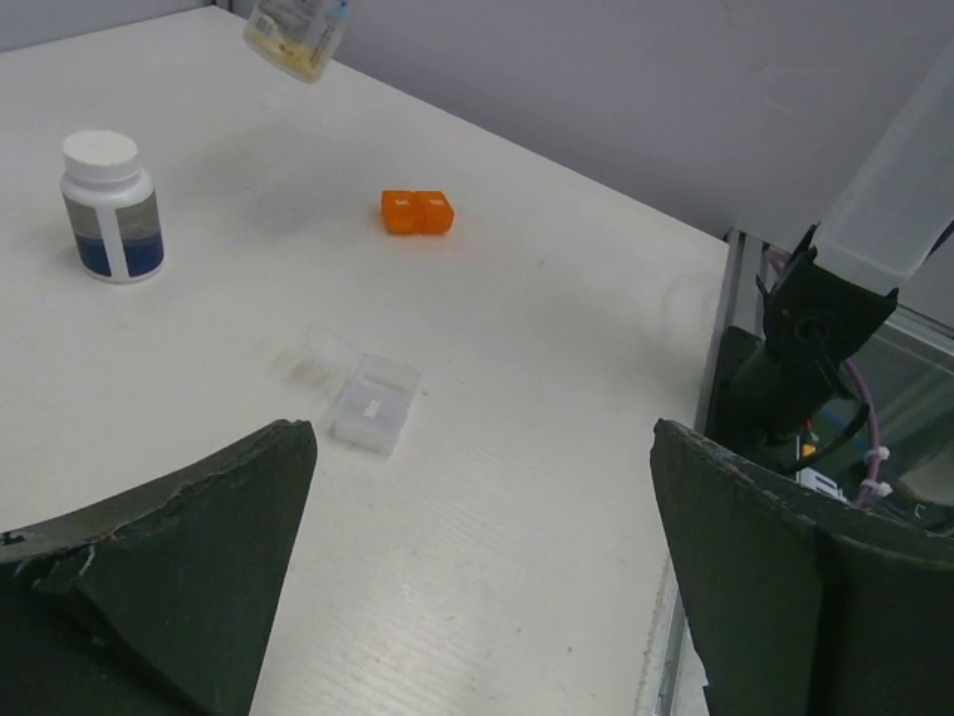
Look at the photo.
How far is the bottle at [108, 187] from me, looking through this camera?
13.6 in
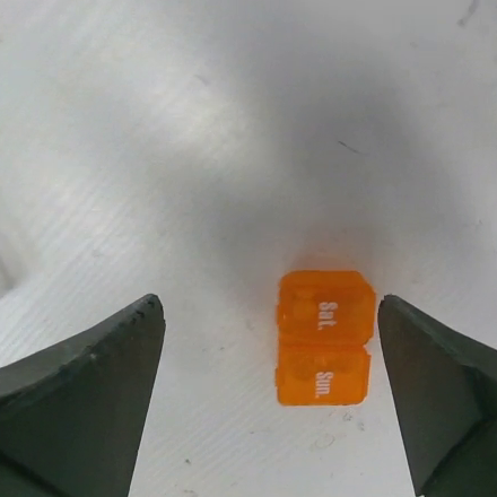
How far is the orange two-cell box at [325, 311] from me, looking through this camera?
7.0 in
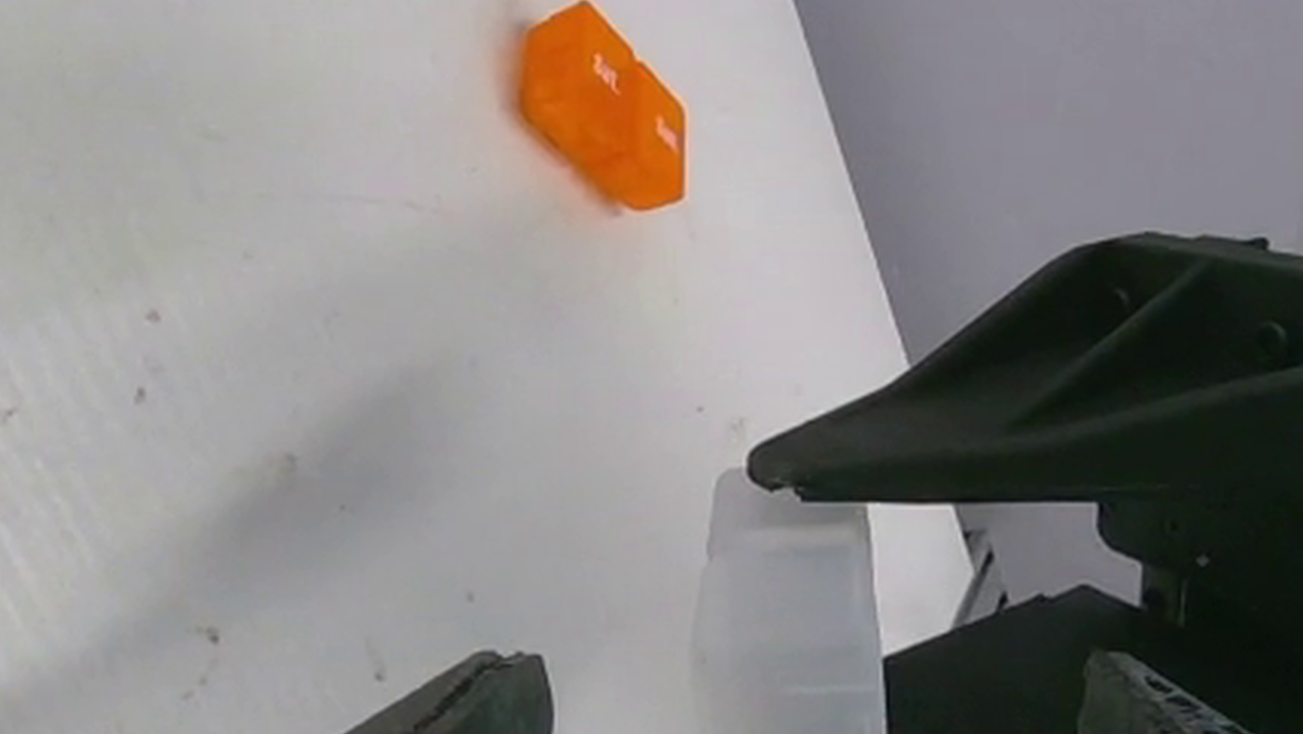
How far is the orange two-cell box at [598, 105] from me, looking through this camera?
13.8 in
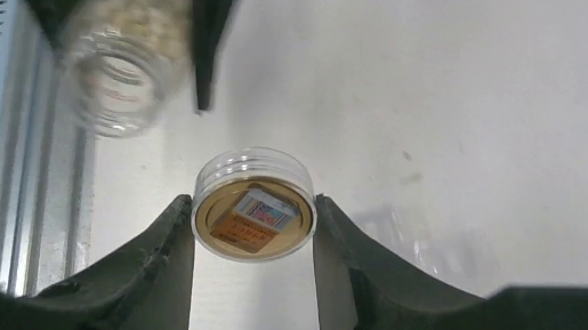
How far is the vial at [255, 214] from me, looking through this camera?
5.4 in
